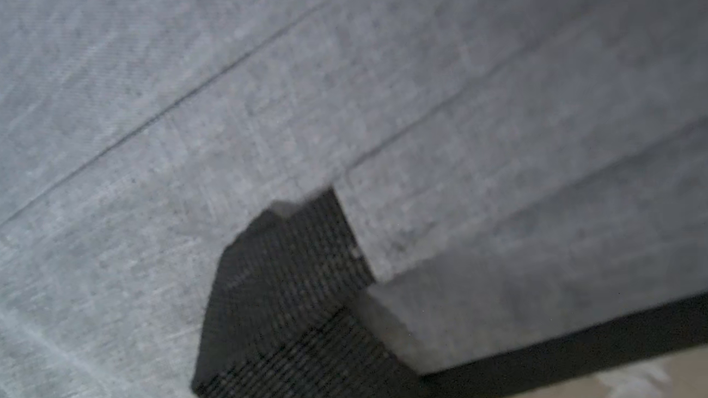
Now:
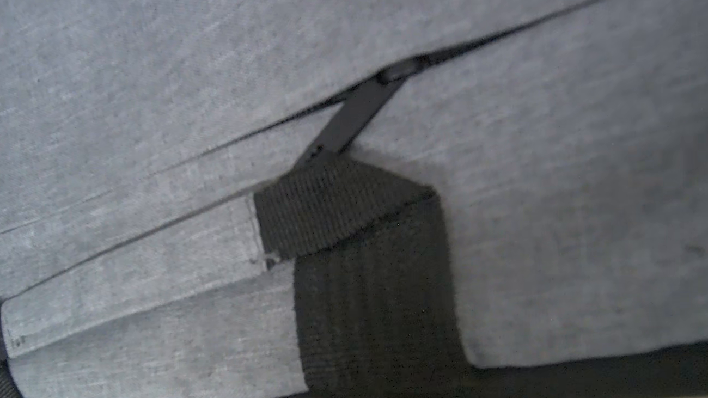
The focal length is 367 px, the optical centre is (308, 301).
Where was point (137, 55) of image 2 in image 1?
out of view
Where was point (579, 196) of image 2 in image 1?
out of view
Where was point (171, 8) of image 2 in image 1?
out of view
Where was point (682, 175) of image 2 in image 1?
out of view
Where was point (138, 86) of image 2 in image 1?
out of view
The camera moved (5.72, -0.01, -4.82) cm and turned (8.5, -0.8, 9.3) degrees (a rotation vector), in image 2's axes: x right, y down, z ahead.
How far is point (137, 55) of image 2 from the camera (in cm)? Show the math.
Same point in image 1: out of view, so can't triangulate
Depth by eye ≈ 12.3 cm
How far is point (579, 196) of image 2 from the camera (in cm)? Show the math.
Same point in image 1: out of view, so can't triangulate
Depth by eye ≈ 8.2 cm
